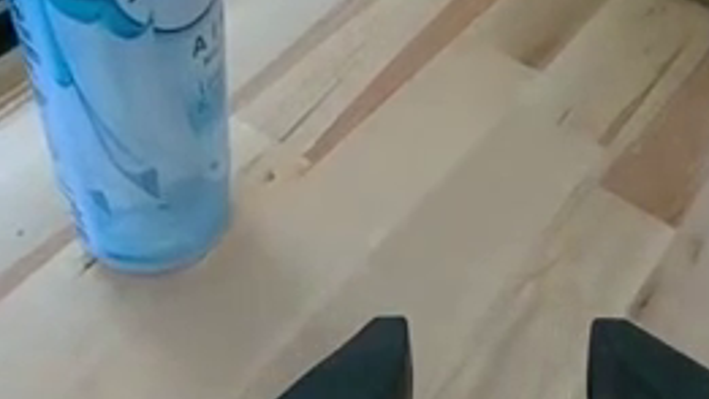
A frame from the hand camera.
Along the viewing direction, how far away is the spray bottle at (112, 17)? (Unit: inches) Answer in JSON.
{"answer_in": 9.1}
Is the spot at pixel (607, 373) out past 2 inches from the camera? Answer in JSON.
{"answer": true}
Can you tell how far the spot at pixel (357, 191) is from the camera? (Unit: inches) Answer in JSON.
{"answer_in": 14.0}
From where this photo was taken, how far away is the spot at pixel (457, 63)? (Unit: inches) Answer in JSON.
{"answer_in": 16.0}
Please tell me the depth of the spot at pixel (474, 283) as seen from the camera. (Unit: inches) Answer in JSON.
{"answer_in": 13.0}
So how far away from us is the spot at pixel (327, 251) in this picture? (Unit: inches) Answer in JSON.
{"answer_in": 13.2}
